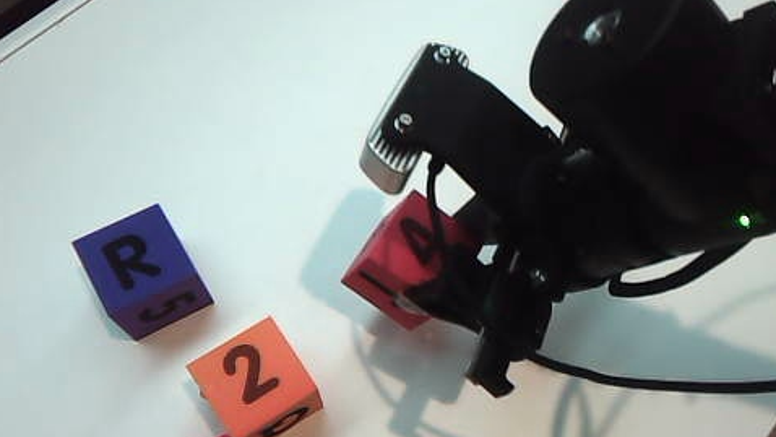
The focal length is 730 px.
The true width of the orange block at column 254, row 380 is 4.8 centimetres.
